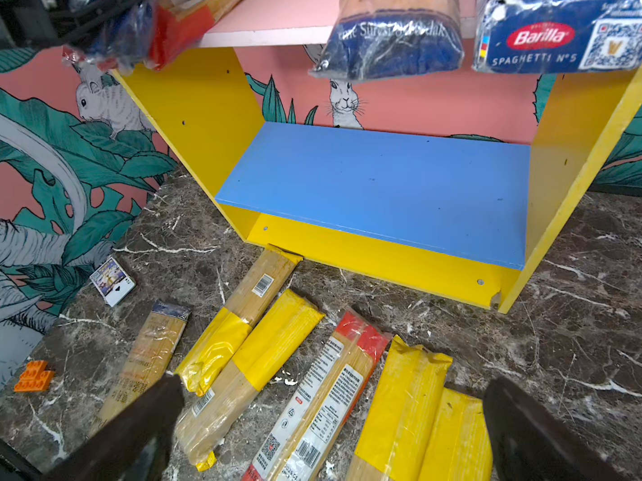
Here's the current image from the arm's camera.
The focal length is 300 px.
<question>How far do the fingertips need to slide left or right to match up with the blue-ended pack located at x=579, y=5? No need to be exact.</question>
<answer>10 centimetres to the right</answer>
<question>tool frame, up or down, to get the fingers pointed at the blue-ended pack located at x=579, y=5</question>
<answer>up</answer>
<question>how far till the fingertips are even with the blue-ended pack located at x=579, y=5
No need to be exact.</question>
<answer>about 9 centimetres</answer>
